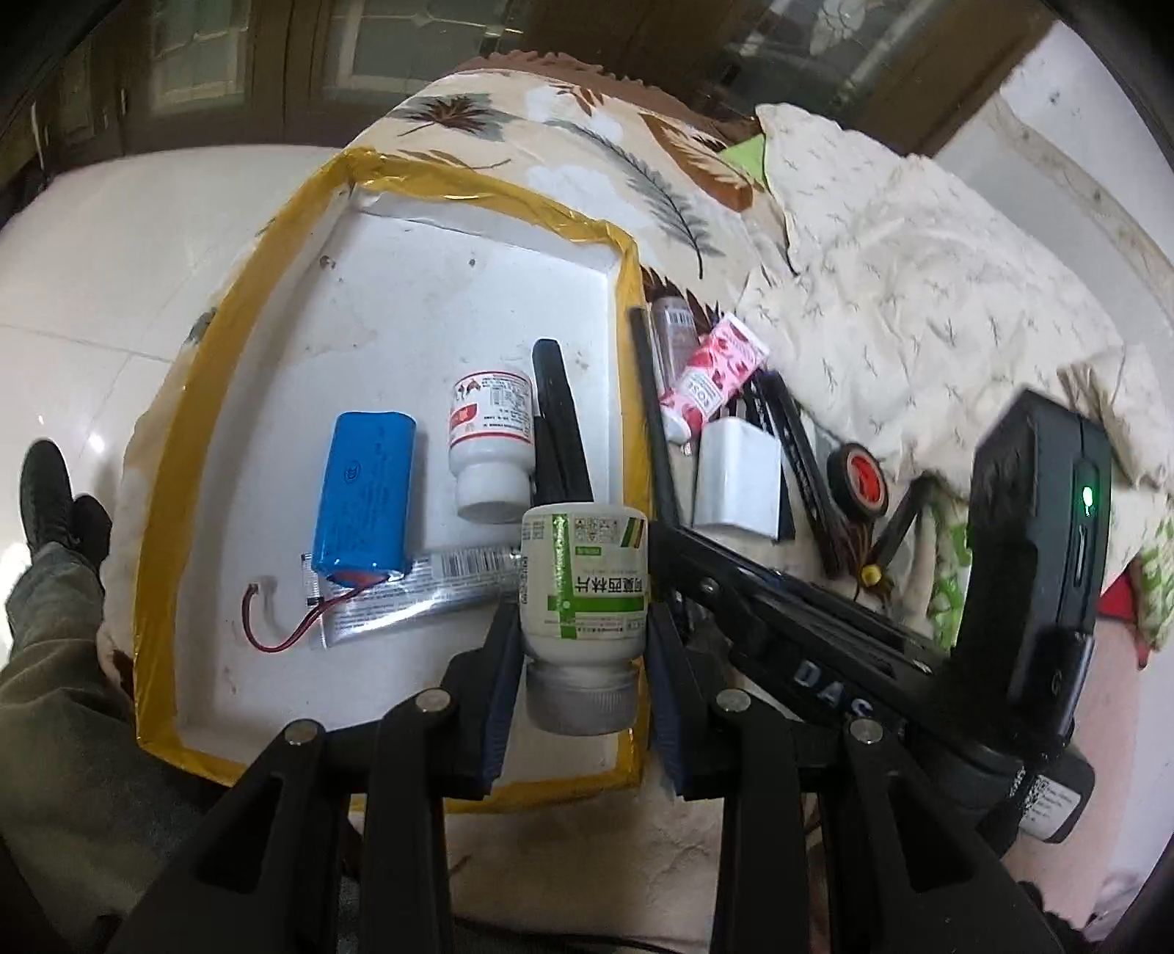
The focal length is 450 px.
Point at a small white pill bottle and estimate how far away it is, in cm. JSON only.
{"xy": [490, 441], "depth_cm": 16.7}
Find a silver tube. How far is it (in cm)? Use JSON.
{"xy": [412, 599], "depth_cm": 15.6}
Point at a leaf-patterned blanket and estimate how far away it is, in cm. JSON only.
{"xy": [588, 133], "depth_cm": 35.1}
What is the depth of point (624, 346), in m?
0.229
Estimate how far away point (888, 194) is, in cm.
37.1
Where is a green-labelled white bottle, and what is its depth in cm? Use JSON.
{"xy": [584, 580], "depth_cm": 10.1}
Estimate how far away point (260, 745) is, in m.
0.118
